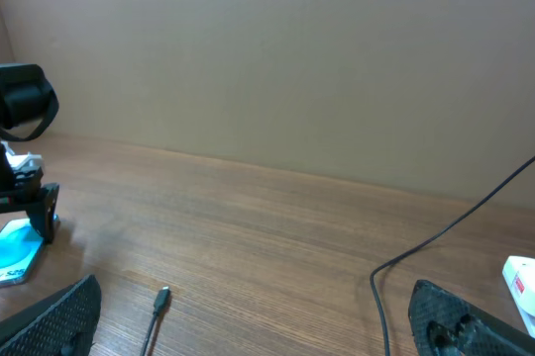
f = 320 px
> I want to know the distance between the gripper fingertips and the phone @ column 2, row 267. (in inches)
16.1
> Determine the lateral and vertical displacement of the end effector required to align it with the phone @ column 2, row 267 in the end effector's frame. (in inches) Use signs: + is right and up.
-11.7, -7.0
